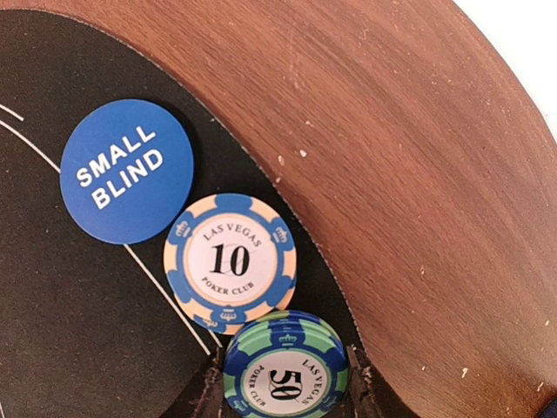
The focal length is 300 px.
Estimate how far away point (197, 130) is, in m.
0.095
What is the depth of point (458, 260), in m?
0.116
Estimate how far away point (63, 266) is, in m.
0.084
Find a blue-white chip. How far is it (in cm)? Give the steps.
Position in the image: (229, 248)
Edges: (164, 258), (296, 258)
Apparent size = 296 − 164 = 132 px
Real size ≈ 4.0 cm
Depth = focal length × real size ÷ apparent size = 300 × 4.0 ÷ 132 = 9.1 cm
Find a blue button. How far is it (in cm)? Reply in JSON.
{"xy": [126, 178], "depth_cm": 8.6}
